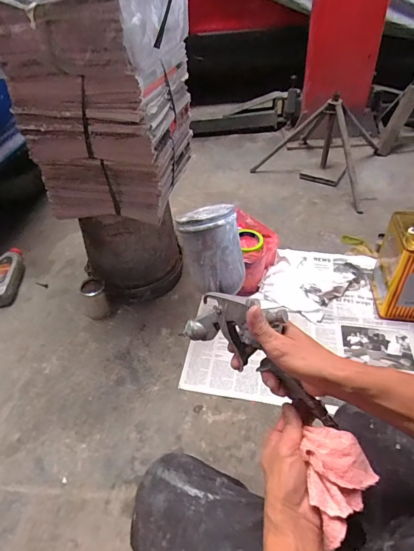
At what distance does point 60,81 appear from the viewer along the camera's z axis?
686 millimetres

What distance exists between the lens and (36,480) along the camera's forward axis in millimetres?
750

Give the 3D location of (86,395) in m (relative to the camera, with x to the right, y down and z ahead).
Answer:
(-0.295, 0.294, 0.891)

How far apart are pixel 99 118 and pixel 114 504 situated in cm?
76.3

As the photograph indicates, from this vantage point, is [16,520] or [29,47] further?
[16,520]

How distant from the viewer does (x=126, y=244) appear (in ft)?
3.180

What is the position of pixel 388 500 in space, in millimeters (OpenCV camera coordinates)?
(257, 320, 537)

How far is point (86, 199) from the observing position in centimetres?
88.1

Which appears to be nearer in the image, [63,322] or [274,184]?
[63,322]

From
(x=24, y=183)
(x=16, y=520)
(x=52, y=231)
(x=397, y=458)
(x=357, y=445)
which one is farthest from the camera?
(x=24, y=183)

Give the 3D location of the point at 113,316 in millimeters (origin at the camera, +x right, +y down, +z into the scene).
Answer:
(-281, 121, 1078)

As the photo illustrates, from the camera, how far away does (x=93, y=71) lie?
2.156 feet

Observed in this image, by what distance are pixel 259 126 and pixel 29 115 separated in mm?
1556

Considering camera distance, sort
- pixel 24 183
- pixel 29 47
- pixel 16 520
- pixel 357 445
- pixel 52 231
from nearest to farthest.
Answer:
pixel 357 445 < pixel 29 47 < pixel 16 520 < pixel 52 231 < pixel 24 183

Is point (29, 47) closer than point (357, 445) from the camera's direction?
No

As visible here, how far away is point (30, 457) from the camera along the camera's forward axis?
78.4 centimetres

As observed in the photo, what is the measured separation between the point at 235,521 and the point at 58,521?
0.429 meters

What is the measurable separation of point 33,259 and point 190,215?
3.351 ft

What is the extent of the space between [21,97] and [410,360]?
1082 millimetres

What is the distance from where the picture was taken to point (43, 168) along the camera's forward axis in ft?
2.687

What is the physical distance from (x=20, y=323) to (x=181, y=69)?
83.6 centimetres

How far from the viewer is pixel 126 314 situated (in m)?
1.084

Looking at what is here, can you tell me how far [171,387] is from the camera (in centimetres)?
89.7
